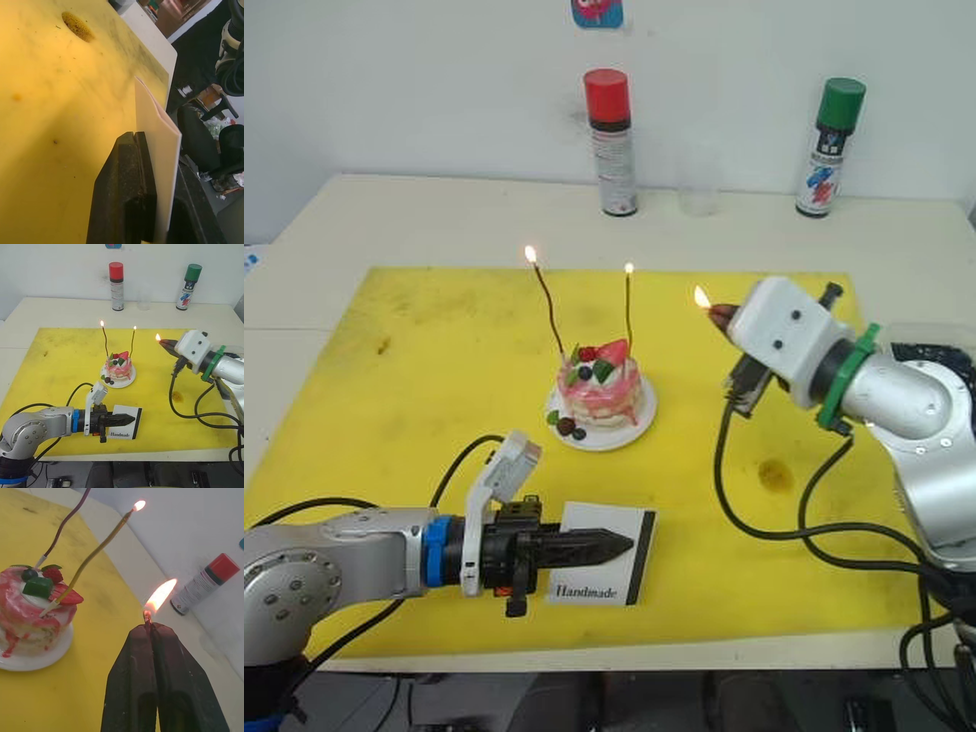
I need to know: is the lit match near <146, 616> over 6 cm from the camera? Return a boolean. true
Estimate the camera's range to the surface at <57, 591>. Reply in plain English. Roughly 19.8 cm.
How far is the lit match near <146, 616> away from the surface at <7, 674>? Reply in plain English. Somewhere around 17.1 cm.
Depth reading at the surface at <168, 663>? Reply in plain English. The camera is 6.6 cm from the surface at <168, 663>.
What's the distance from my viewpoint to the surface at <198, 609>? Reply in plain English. Maybe 60.8 cm.
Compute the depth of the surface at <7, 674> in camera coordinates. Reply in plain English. I'd estimate 20.6 cm.
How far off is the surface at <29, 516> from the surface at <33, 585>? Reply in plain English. approx 29.4 cm
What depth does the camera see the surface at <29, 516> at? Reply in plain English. That's 40.2 cm.
